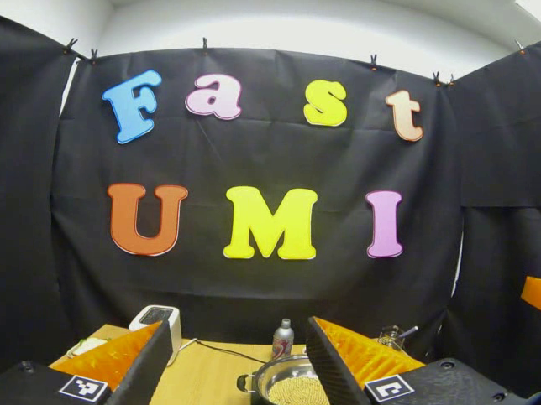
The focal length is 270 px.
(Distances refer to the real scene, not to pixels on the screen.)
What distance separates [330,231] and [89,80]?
4.139ft

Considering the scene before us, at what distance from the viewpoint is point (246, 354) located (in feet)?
2.446

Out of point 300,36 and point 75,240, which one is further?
point 300,36

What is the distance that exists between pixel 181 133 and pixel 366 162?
0.711 meters

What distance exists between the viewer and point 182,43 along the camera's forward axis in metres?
0.995

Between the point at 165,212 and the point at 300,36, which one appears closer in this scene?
the point at 165,212

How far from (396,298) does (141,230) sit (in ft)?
3.475

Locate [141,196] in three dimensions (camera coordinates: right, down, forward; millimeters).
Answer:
(-469, -26, 900)

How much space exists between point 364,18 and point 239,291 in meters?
1.685

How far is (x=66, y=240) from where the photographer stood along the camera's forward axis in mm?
823

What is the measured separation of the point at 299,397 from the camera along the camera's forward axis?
483 millimetres

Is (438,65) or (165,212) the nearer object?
(165,212)

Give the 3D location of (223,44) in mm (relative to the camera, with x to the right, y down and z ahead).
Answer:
(-191, -819, 1009)

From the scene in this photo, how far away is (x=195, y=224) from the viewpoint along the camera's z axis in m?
0.925

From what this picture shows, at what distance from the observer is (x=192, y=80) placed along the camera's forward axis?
3.066ft

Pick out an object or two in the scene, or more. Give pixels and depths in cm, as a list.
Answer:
- white appliance (154, 315): 69.2 cm
- small bottle (283, 339): 68.5 cm

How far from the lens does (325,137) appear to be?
38.66 inches

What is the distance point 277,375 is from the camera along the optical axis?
560 mm
